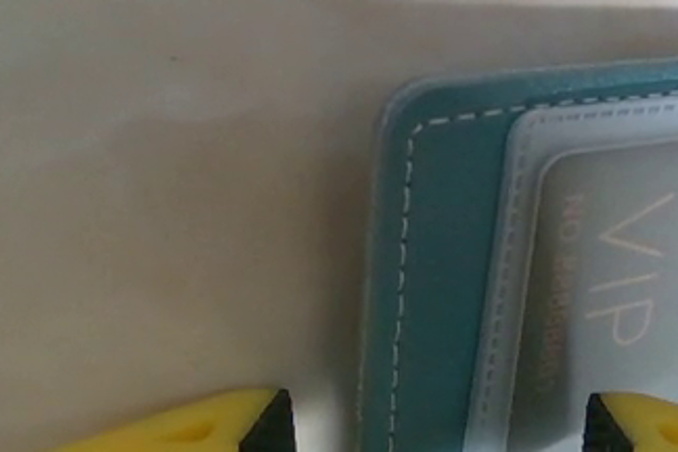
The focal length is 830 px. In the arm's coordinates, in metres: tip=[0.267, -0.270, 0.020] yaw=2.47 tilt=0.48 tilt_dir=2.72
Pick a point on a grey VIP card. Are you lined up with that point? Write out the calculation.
Grey VIP card: at (676, 258)
Spot straight below the gripper: (439, 428)
Offset right in the image ~ 0.029 m
Offset up in the image ~ 0.017 m
Image right, in the arm's axes = (cos(yaw), sin(yaw)) = (cos(2.47), sin(2.47)) = (-0.783, 0.622)
Image up, in the arm's axes = (-sin(yaw), cos(yaw)) = (-0.622, -0.783)
Move = offset right * image right + offset up * image up = 0.029 * (-0.783, 0.622) + 0.017 * (-0.622, -0.783) = (-0.033, 0.005) m
Goal = tip + move = (0.267, -0.270) + (-0.033, 0.005) = (0.234, -0.265) m
Length of the move = sqrt((-0.033)**2 + 0.005**2) = 0.033 m
Lined up (within 0.02 m)? 0.033 >= 0.02, so no
